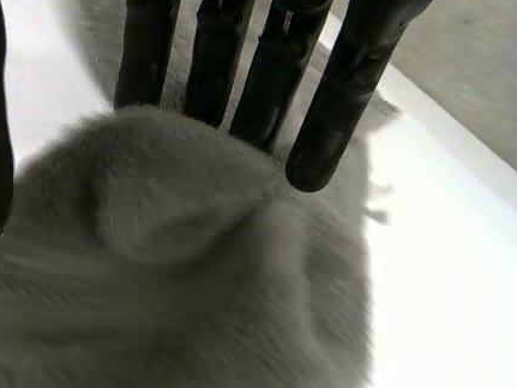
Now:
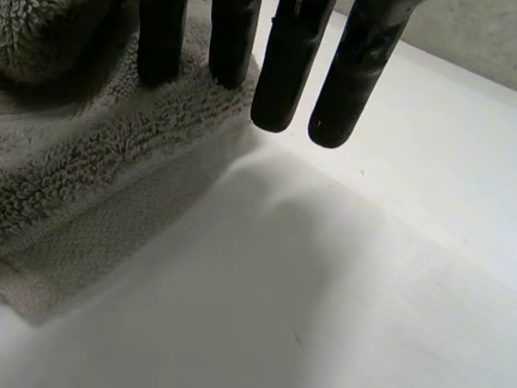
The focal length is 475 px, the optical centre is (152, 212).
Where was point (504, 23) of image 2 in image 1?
out of view
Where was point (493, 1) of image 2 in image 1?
out of view
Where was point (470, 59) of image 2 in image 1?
out of view
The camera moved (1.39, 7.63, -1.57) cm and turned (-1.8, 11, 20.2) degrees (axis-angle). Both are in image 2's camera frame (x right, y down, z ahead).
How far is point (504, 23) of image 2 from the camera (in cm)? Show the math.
In image 1: out of view, so can't triangulate
Estimated depth ~ 56.9 cm
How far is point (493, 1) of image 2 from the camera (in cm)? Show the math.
In image 1: out of view, so can't triangulate
Estimated depth ~ 57.0 cm
